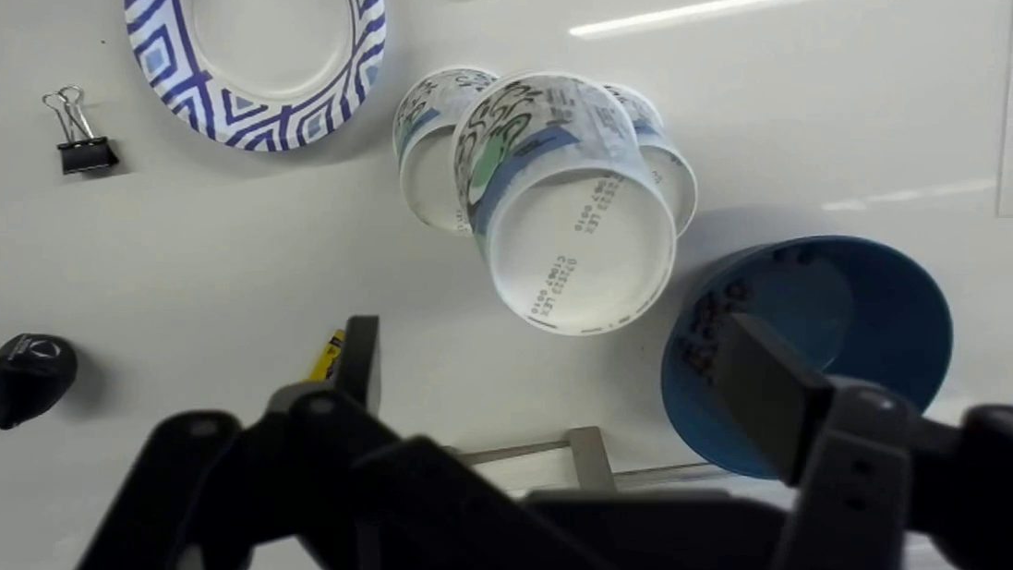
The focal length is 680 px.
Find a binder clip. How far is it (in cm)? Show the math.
Position in the image: (87, 154)
Opposite edges: (67, 86), (92, 170)
Size in pixels = √((92 − 67)² + (170 − 86)²) = 88 px
Actual size ≈ 5.7 cm
Distance from the camera = focal length × actual size / size in pixels = 680 × 5.7 / 88 = 44.0 cm
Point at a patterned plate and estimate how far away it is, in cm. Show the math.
Position in the image: (256, 5)
Opposite edges: (128, 36), (385, 36)
Size in pixels = 385 − 128 = 257 px
Actual size ≈ 15.0 cm
Distance from the camera = focal length × actual size / size in pixels = 680 × 15.0 / 257 = 39.7 cm
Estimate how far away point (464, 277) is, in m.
0.486
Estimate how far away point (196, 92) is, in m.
0.419
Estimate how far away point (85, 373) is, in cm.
53.0
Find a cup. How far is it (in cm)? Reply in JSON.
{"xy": [563, 205], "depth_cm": 21.7}
